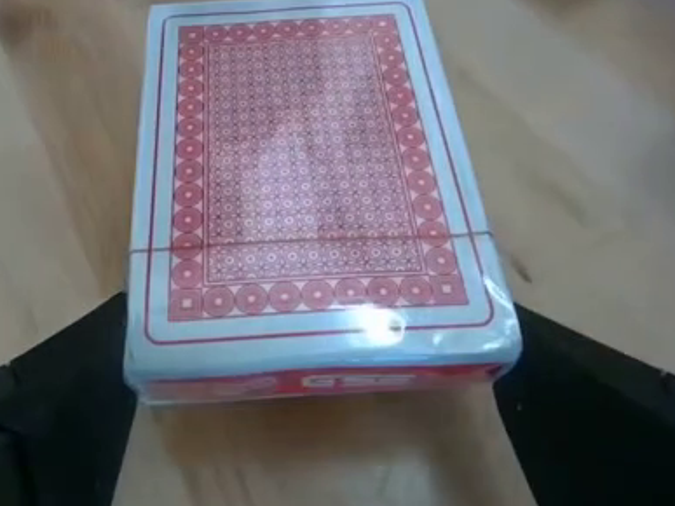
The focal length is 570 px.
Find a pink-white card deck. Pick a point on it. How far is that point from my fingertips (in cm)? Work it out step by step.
Where the fingertips would meet: pixel (317, 320), depth ≈ 10.9 cm
Pink-white card deck: pixel (318, 273), depth ≈ 9.4 cm
Ahead = object depth - fingertip depth = 9.4 - 10.9 = -1.5 cm
Right of the fingertips ≈ -0.1 cm
Down from the fingertips ≈ -1.0 cm
Distance = √(ahead² + right² + down²) = √((-1.5)² + (-0.1)² + (-1.0)²) = 1.8 cm
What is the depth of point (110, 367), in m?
0.09
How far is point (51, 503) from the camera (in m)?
0.07
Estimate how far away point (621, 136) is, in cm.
15.9
